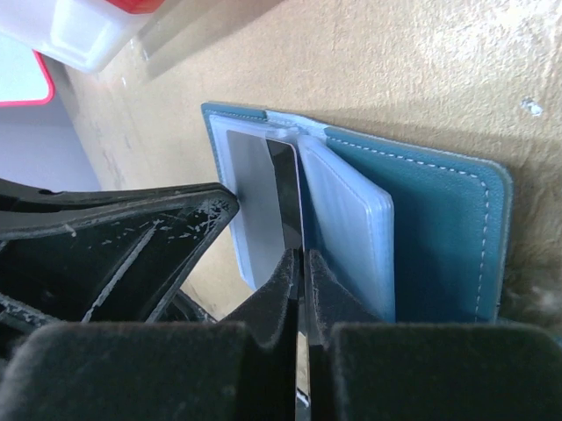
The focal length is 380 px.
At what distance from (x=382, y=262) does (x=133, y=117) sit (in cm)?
27.9

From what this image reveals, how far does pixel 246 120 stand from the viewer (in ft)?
0.512

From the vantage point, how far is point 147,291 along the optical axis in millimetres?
167

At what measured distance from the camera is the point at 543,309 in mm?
87

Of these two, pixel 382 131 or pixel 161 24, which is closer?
pixel 382 131

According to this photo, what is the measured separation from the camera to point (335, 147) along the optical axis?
11.8cm

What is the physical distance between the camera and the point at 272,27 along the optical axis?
0.422 feet

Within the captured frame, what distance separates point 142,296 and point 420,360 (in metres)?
0.155

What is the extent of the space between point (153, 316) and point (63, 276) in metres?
0.038

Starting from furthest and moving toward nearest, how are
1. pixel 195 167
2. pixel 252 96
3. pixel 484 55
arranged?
1. pixel 195 167
2. pixel 252 96
3. pixel 484 55

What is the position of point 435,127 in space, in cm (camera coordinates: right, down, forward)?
(3.8, -2.1, 9.2)

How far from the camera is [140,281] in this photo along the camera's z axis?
16.4cm

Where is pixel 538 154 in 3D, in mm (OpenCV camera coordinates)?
(53, -12, 75)

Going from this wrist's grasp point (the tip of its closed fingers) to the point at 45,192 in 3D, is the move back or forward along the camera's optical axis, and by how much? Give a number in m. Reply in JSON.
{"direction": "forward", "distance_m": 0.032}

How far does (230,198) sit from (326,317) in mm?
100

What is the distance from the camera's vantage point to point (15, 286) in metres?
0.145

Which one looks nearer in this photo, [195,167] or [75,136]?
[195,167]

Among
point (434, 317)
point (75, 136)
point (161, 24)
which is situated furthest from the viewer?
point (75, 136)

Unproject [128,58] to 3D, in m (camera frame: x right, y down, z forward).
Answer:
(-0.104, -0.104, 0.269)

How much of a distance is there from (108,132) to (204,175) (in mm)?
240

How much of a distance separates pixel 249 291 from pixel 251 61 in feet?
0.520

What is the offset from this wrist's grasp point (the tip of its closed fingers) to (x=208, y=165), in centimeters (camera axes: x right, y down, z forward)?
(-5.0, -4.4, 7.7)

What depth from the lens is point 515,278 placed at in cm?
9.0

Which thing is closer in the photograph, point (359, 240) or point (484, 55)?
point (484, 55)

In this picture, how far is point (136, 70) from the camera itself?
0.265m

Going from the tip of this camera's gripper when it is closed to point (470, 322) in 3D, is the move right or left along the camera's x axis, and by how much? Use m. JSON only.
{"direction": "right", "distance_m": 0.041}

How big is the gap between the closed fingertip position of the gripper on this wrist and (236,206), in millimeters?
42
